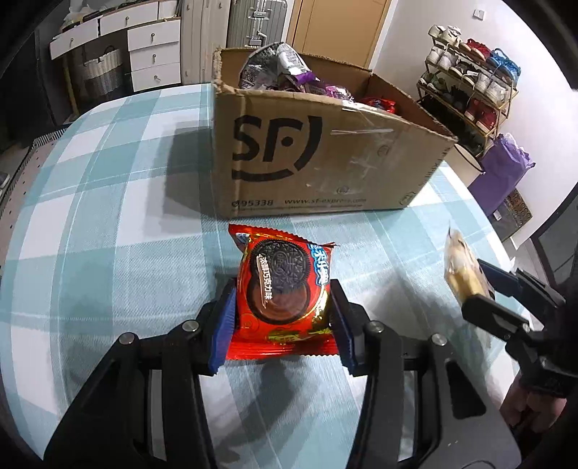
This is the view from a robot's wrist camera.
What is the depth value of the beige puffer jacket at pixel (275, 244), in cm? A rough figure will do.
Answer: Not in this picture
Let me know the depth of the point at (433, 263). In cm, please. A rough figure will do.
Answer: 19 centimetres
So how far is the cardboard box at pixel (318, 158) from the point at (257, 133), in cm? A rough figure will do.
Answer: 4 centimetres
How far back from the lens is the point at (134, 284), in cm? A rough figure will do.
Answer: 13 centimetres
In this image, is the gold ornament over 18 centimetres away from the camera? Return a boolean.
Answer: Gold ornament not visible
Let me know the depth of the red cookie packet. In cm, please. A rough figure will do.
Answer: 11 centimetres
